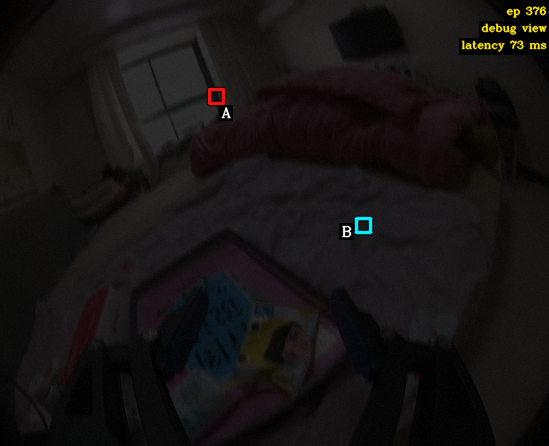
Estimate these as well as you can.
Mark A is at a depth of three hundred nine centimetres.
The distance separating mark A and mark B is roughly three hundred eighty-nine centimetres.
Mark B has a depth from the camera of twenty-nine centimetres.
